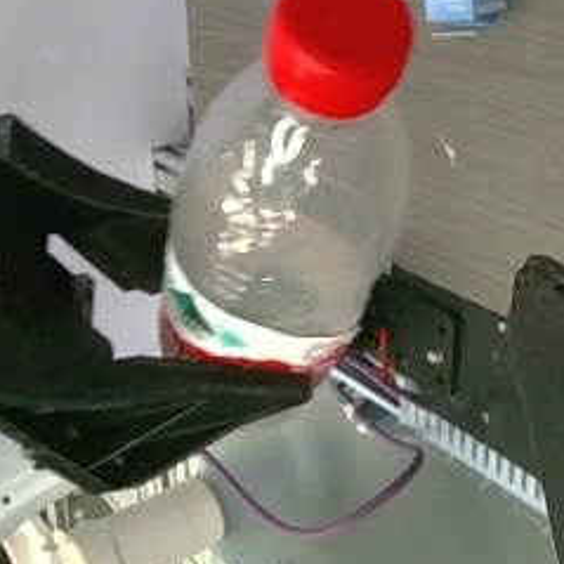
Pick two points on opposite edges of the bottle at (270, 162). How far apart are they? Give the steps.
True span ≈ 6.0 cm
Edges: (188, 149), (407, 184)
Span in the image = √((407 - 188)² + (184 - 149)²) = 222 px
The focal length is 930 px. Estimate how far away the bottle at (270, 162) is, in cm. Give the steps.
Depth = focal length × true span / span in the image = 930 × 6.0 / 222 = 25.1 cm
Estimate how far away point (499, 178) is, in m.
0.57
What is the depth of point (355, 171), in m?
0.23
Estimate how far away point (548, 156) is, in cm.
53.9
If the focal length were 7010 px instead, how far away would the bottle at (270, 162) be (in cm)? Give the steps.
Depth = focal length × true span / span in the image = 7010 × 6.0 / 222 = 189.5 cm
